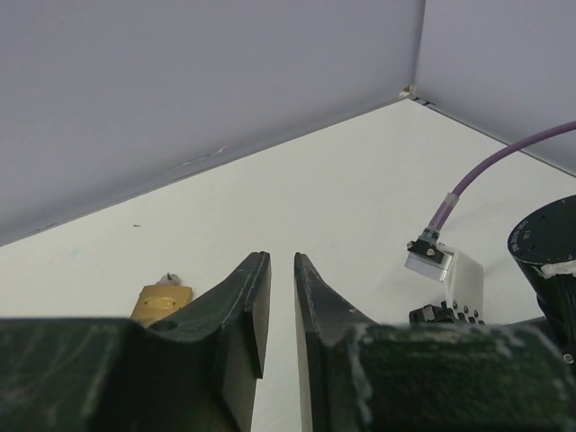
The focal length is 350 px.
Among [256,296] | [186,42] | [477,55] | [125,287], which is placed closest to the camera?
[256,296]

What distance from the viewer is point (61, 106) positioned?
47.3 cm

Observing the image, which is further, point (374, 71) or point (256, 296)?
point (374, 71)

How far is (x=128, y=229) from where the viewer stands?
500mm

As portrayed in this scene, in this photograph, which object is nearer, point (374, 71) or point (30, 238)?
point (30, 238)

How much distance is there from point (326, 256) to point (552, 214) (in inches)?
10.87

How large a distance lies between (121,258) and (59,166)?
187mm

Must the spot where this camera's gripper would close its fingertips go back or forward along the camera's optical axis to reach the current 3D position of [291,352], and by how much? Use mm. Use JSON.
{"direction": "forward", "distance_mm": 193}

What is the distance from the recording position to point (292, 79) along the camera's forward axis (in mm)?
627

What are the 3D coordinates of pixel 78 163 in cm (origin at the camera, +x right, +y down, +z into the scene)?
(-32.3, -8.5, 52.8)

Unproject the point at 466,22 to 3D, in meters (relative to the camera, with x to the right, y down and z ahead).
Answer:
(0.306, -0.344, 0.609)

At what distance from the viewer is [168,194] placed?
0.551 meters

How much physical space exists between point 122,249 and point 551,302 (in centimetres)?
46.5

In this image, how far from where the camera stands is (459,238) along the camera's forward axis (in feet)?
1.410

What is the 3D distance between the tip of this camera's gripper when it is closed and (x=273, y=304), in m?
0.249

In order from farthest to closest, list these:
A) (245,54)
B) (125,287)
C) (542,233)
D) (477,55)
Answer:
(477,55), (245,54), (125,287), (542,233)

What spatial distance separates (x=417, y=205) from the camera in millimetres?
481

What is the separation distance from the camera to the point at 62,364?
0.031 m

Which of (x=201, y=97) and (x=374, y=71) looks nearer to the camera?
(x=201, y=97)

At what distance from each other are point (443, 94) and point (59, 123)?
690 millimetres

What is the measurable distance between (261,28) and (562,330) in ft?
1.783

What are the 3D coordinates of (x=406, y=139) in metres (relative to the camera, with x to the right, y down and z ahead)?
(0.197, -0.137, 0.606)

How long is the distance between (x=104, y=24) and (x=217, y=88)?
175 mm

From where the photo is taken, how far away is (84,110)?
0.489 metres

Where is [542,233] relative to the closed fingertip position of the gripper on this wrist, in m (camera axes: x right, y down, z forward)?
(0.126, -0.009, 0.019)

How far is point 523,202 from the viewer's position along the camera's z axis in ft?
1.524

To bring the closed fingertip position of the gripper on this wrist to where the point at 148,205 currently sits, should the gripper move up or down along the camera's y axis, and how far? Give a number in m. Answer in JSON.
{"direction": "up", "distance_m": 0.037}
